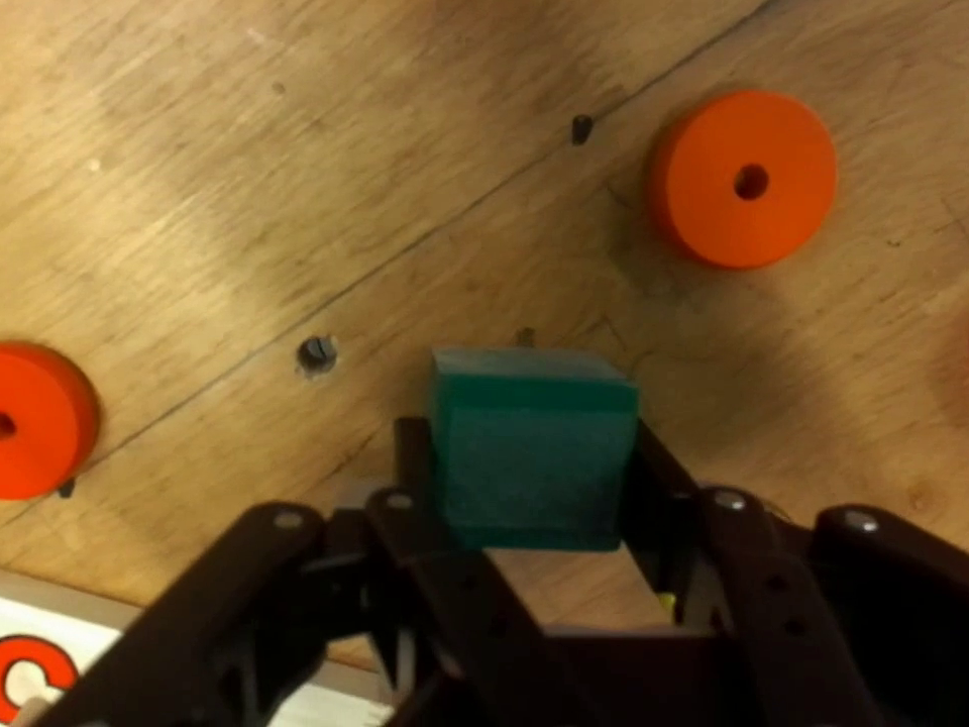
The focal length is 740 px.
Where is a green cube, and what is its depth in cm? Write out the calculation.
Position in the image: (534, 410)
Edge pixels: (434, 446), (632, 451)
Apparent size = √((632 − 434)² + (451 − 446)²) = 198 px
Physical size ≈ 3.9 cm
Distance from the camera = focal length × physical size / apparent size = 740 × 3.9 / 198 = 14.6 cm
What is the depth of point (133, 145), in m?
0.162
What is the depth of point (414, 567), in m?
0.099
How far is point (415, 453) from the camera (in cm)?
14.6
